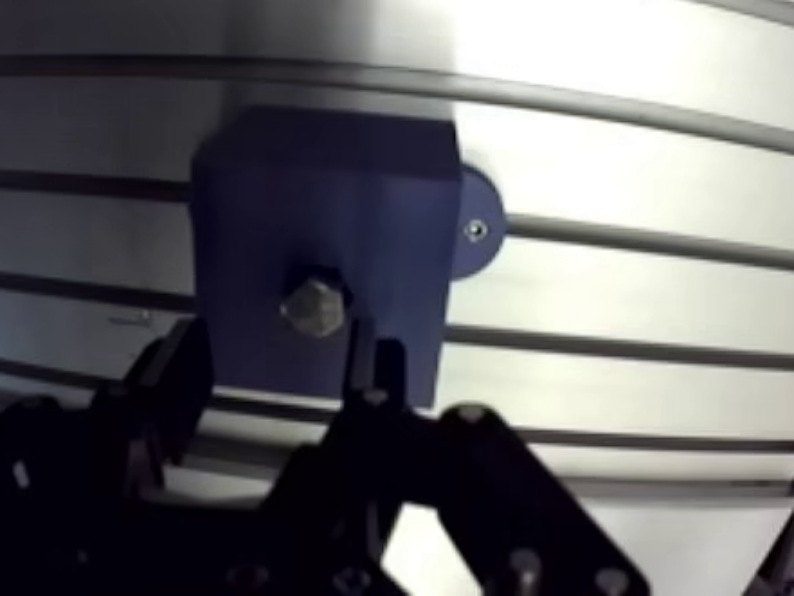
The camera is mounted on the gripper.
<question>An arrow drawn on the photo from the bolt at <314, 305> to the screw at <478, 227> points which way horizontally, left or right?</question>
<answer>right</answer>
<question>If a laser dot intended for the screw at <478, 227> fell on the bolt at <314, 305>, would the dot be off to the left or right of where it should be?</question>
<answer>left</answer>
